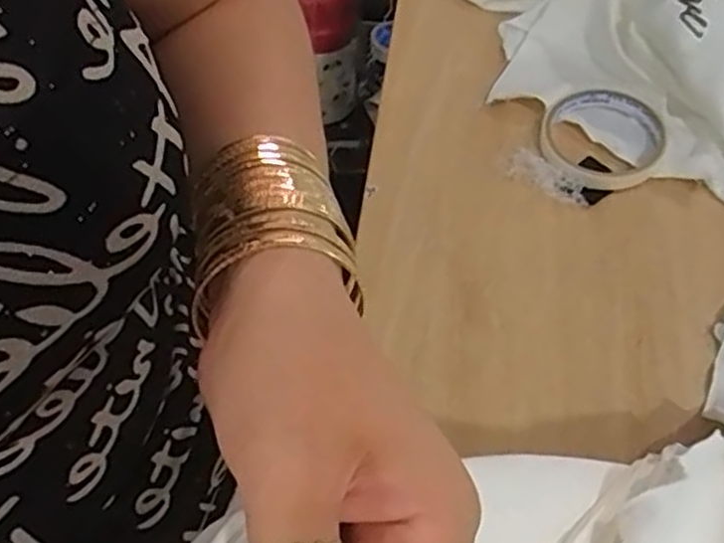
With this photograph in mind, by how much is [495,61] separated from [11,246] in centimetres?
47.6

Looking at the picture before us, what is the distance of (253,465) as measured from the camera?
0.156 meters

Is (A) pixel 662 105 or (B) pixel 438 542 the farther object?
(A) pixel 662 105

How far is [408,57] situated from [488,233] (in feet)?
0.583

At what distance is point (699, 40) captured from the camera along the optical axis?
0.501 metres

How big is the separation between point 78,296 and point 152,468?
194 millimetres

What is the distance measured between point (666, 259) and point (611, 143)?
0.336 ft

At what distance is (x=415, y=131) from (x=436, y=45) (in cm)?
9.5

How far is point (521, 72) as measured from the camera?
556 millimetres

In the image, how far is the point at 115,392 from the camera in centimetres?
30.1

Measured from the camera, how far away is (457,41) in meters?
0.596

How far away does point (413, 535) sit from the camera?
0.518 feet

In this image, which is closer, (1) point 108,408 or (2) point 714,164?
(1) point 108,408

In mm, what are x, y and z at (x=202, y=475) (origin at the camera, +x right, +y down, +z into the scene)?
(-82, 105, 380)

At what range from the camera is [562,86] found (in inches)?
21.44

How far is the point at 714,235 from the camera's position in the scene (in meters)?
0.488

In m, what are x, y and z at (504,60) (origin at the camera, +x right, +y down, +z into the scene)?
(0.115, -0.169, 0.584)

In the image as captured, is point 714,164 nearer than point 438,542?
No

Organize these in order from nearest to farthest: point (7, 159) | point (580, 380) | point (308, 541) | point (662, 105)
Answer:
1. point (308, 541)
2. point (7, 159)
3. point (580, 380)
4. point (662, 105)

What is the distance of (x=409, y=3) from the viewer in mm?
613

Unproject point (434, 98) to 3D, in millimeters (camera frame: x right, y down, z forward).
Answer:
(55, -131, 557)

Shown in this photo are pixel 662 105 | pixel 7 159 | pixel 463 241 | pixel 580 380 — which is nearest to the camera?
pixel 7 159

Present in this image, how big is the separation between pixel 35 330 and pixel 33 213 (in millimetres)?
30
